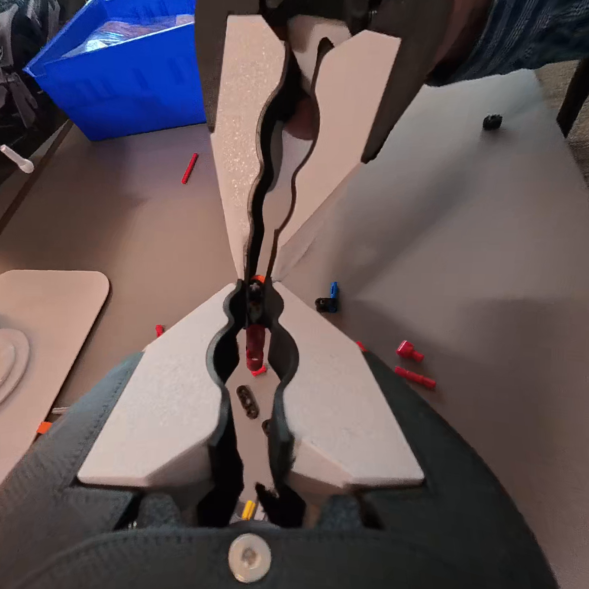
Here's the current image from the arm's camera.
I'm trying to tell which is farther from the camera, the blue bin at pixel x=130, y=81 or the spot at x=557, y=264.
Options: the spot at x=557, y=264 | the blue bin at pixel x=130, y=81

the blue bin at pixel x=130, y=81

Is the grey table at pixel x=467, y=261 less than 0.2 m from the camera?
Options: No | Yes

No

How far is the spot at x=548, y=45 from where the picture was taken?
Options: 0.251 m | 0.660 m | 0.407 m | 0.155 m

0.251 m

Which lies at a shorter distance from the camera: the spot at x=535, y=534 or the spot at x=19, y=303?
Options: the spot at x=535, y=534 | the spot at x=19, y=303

the spot at x=535, y=534

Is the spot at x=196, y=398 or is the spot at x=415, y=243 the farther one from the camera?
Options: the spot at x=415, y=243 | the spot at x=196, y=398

the spot at x=415, y=243

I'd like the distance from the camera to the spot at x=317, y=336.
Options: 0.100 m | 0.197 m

0.100 m

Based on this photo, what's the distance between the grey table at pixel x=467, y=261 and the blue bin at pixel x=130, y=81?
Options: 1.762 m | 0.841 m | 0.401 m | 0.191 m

0.401 m

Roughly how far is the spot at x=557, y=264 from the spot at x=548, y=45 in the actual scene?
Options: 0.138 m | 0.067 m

0.138 m

